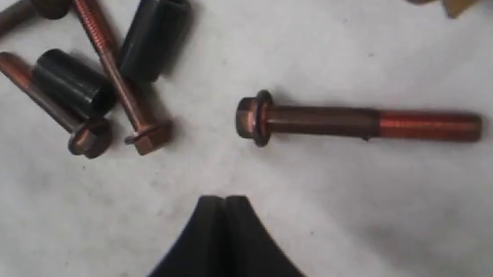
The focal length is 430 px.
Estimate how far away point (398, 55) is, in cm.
13.9
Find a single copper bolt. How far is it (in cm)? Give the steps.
Pixel: (356, 123)
Edge pixels: (235, 118), (481, 118)
Span in pixels = 481 − 235 = 246 px
Real span ≈ 7.7 cm
Distance from the camera = focal length × real span / span in pixels = 430 × 7.7 / 246 = 13.5 cm
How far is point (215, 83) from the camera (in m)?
0.173
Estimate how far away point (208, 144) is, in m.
0.181
